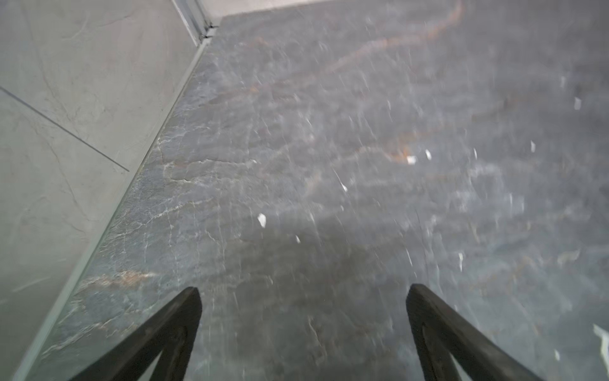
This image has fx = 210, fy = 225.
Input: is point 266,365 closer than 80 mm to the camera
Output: no
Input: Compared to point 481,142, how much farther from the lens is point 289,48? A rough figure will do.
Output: 114 mm
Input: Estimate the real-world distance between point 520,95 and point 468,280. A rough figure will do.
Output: 159 mm
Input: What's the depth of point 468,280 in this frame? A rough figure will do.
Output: 129 mm
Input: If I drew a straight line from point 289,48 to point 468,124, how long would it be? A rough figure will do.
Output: 224 mm
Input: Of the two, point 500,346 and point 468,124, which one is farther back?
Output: point 468,124
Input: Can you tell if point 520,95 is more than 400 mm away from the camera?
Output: no
